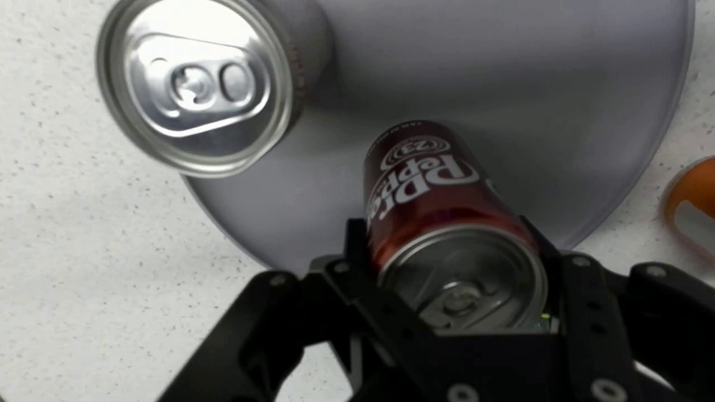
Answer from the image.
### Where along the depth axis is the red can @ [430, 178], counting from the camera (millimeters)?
Maybe 146 mm.

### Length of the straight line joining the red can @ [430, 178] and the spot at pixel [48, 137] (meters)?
Close to 0.217 m.

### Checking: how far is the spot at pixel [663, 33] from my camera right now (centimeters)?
I'd say 20.0 cm.

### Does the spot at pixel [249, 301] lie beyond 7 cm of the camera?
Yes.

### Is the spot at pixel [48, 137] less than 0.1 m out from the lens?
No.

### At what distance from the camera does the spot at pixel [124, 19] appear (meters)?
The spot at pixel [124, 19] sits about 0.105 m away.

